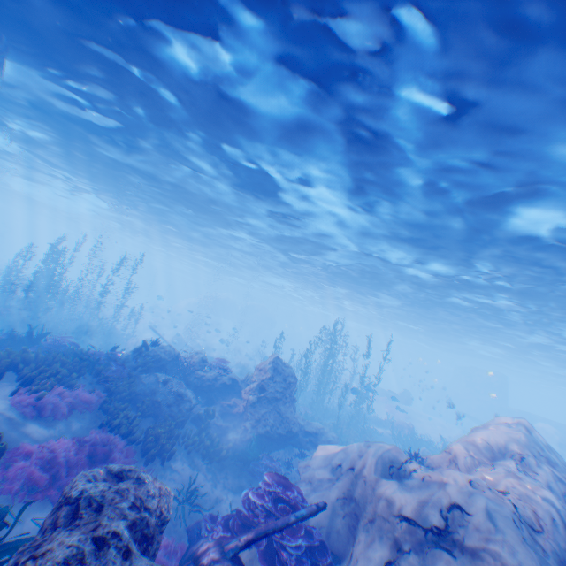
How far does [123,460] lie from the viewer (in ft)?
27.5

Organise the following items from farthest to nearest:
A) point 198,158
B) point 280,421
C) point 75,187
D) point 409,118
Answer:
1. point 75,187
2. point 198,158
3. point 280,421
4. point 409,118

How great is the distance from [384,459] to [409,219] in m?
10.1

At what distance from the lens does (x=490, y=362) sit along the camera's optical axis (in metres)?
48.4

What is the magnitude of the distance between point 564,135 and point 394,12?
529cm

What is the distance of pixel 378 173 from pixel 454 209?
352 centimetres

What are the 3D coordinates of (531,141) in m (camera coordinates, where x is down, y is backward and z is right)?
(-3.77, -7.57, 6.66)

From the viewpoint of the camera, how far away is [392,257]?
18.4m

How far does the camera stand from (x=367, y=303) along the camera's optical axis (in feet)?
116

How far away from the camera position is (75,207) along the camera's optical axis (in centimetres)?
3778

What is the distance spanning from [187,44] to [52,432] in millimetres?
11907

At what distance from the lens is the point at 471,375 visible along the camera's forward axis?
158 ft

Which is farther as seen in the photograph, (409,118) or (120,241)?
(120,241)

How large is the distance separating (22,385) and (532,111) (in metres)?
16.0

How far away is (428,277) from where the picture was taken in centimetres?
1964

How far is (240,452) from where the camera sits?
11453 millimetres

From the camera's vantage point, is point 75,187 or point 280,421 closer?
point 280,421

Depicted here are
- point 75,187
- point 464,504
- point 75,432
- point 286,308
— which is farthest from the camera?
point 286,308

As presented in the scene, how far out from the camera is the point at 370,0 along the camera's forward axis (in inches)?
227

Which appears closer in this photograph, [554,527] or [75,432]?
[554,527]

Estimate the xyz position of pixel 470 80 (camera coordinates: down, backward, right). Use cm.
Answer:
(-473, -662, 439)

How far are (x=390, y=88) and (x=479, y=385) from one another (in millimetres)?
52906

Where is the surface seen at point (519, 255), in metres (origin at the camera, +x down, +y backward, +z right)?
(-1.29, -13.11, 10.96)
